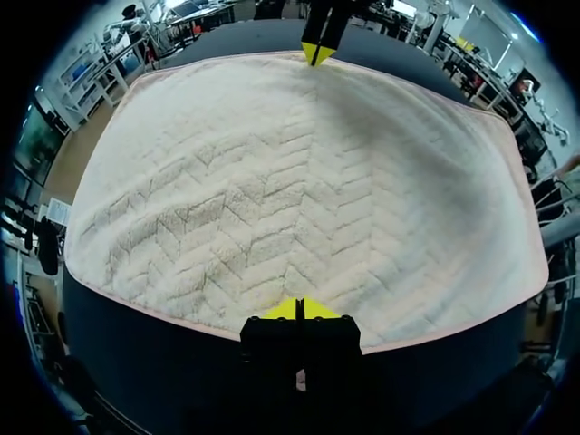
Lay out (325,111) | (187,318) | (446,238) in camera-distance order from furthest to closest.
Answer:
(325,111) > (446,238) > (187,318)

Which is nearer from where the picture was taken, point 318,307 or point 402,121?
point 318,307

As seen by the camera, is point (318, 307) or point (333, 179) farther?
point (333, 179)

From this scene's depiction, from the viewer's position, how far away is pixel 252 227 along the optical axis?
123mm

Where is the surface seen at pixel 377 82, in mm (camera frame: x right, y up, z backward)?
(103, 185, -183)

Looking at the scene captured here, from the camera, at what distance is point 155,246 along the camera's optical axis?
0.375ft

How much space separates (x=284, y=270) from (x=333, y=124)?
0.427 feet

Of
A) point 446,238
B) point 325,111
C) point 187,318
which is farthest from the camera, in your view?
point 325,111

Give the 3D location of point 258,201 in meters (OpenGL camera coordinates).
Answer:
(-0.027, 0.016, -0.128)

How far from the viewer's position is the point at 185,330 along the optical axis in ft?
0.33

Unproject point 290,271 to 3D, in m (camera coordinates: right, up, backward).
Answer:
(-0.005, -0.029, -0.117)

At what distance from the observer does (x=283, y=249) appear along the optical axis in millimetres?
120

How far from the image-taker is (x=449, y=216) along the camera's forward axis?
13.5 cm

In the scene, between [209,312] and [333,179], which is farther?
[333,179]

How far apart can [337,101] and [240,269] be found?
17.9cm

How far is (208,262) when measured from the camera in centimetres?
11.5

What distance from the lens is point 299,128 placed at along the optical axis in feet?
0.49

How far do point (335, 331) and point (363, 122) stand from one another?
0.567 feet

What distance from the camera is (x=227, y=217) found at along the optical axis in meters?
0.12

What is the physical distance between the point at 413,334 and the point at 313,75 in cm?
27.4

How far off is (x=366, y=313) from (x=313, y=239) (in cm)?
6.1

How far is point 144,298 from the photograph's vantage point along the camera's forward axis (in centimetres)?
10.2

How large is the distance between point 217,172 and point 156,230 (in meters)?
0.07
